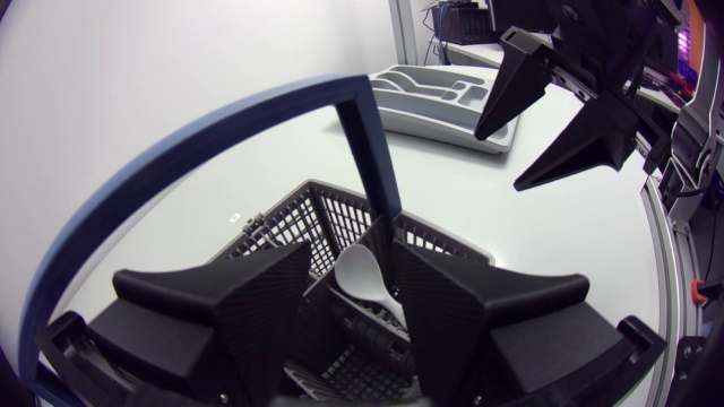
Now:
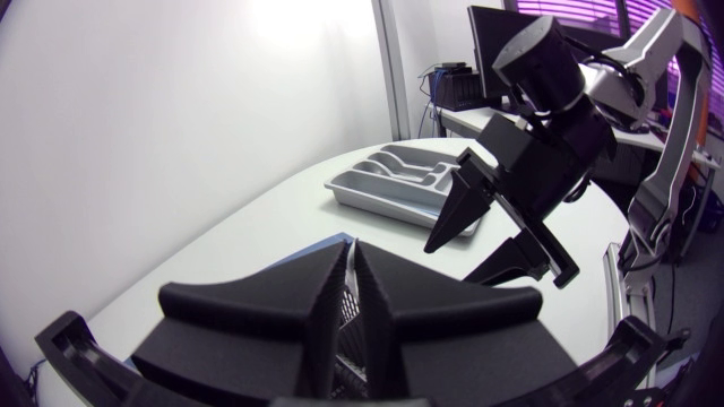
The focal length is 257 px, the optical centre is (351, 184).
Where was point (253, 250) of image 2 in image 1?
[248, 181]
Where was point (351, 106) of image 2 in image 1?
[352, 34]
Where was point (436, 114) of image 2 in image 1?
[441, 49]
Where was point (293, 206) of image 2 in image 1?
[293, 131]
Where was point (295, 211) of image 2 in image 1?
[296, 136]
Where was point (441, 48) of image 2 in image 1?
out of view
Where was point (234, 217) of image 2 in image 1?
[226, 151]
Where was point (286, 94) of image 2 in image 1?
[281, 18]
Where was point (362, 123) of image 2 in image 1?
[364, 53]
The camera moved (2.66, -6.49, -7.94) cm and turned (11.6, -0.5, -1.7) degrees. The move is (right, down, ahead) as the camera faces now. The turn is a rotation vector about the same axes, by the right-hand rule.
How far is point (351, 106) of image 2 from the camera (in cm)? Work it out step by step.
Same point in image 1: (352, 34)
Lens distortion: too large to triangulate
Depth by eye: about 107.5 cm
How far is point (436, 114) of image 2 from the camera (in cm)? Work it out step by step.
Same point in image 1: (441, 49)
Lens distortion: too large to triangulate
Depth by eye: about 136.6 cm
